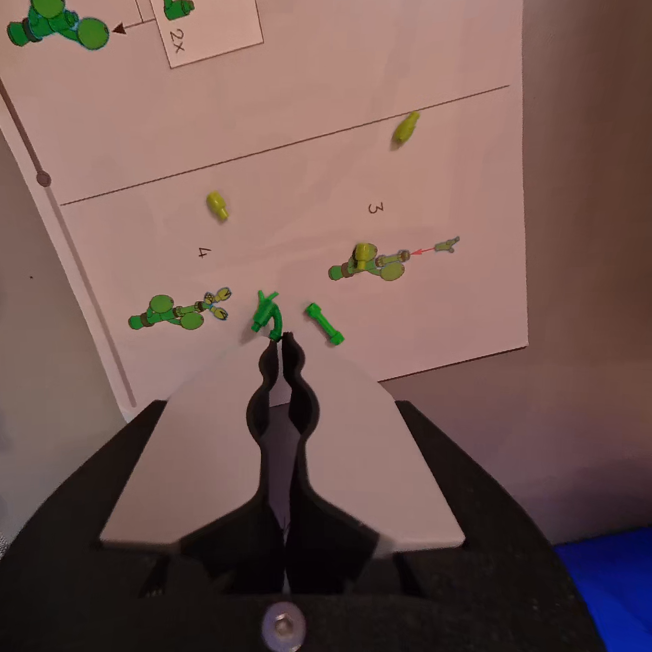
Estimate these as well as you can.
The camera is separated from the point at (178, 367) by 151 mm.
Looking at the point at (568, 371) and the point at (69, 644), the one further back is the point at (568, 371).
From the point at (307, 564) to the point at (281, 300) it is 129 mm.
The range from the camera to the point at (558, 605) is 55 mm.
